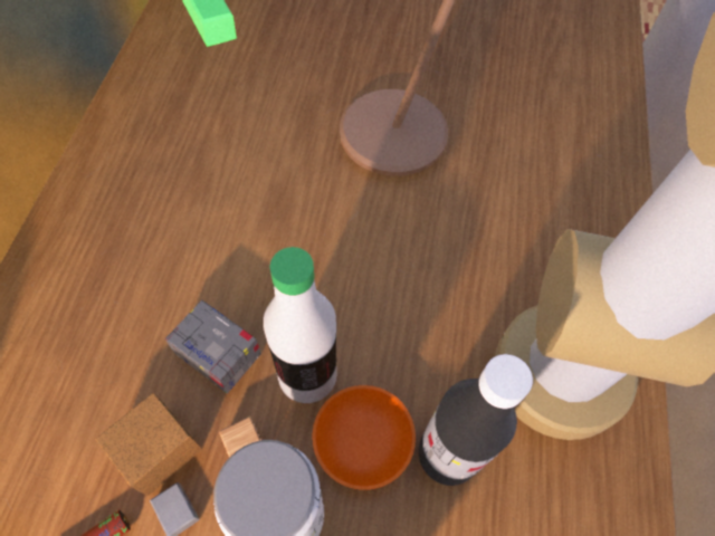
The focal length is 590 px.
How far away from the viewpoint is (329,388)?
0.58 metres

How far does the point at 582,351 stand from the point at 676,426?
0.48 meters

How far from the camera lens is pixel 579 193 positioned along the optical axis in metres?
0.73

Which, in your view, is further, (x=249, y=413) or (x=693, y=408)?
(x=693, y=408)

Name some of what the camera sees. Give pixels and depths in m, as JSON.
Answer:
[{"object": "bottle", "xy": [474, 421], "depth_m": 0.414}, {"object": "bowl", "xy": [363, 437], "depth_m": 0.573}, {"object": "box", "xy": [213, 346], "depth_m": 0.572}]

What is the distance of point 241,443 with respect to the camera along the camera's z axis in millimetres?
540

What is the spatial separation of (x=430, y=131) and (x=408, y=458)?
0.41 m

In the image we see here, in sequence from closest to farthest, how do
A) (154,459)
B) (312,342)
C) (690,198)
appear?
(690,198) → (312,342) → (154,459)

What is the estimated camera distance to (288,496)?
40.8 centimetres

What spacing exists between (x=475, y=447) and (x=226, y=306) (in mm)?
325

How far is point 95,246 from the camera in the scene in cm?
67.4

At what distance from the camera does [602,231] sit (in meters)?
0.70

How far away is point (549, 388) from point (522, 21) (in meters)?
0.59

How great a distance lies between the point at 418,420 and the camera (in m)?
0.59

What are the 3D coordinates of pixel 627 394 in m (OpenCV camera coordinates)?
(0.262, 0.123, 0.569)

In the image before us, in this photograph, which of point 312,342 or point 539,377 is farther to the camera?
point 539,377

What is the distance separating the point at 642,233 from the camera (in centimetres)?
36.4

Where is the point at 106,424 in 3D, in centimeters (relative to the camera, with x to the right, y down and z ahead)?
(-24.6, 15.4, 57.6)
